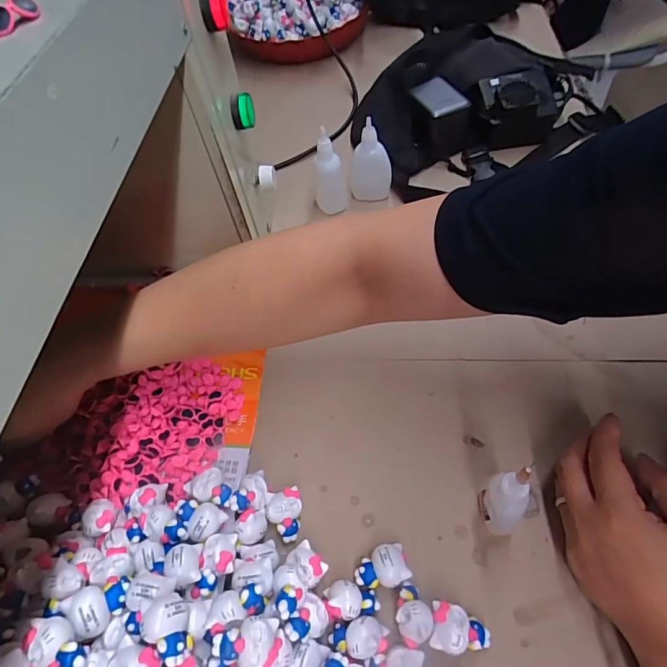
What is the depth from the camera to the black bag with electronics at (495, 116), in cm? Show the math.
Edges: (351, 145), (589, 66)
Actual size parallel to the image plane ≈ 32.0 cm
Apparent size = √((589 − 351)² + (145 − 66)²) = 251 px
Focal length ≈ 450 px
Distance from the camera = focal length × actual size ÷ apparent size = 450 × 32.0 ÷ 251 = 57.4 cm
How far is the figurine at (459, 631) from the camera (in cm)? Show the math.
Edges: (428, 642), (490, 642)
Actual size parallel to the image plane ≈ 3.8 cm
Apparent size = 490 − 428 = 62 px
Distance from the camera = focal length × actual size ÷ apparent size = 450 × 3.8 ÷ 62 = 27.6 cm
